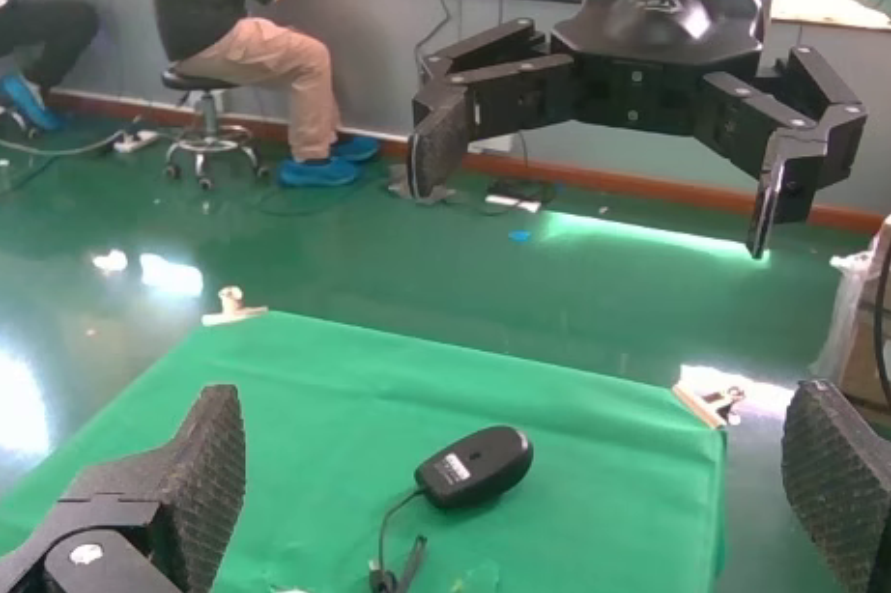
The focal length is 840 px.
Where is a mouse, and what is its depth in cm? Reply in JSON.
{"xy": [476, 464], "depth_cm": 73.7}
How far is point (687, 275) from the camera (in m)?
2.772
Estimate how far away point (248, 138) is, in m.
3.707
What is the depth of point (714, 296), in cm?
264.0
